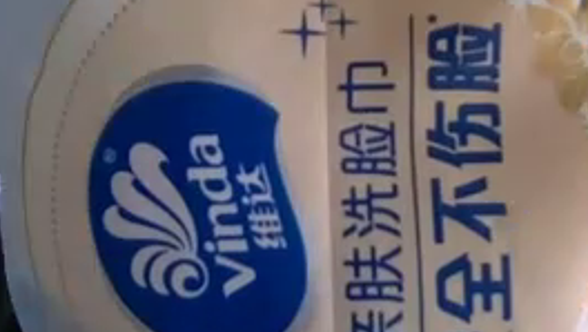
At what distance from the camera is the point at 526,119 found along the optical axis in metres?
0.061

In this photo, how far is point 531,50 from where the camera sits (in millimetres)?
60

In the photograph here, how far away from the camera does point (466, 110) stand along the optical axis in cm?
6.1

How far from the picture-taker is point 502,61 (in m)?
0.060

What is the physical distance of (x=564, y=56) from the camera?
0.200 feet

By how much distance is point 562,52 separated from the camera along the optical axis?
2.39 inches

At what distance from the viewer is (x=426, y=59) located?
62mm
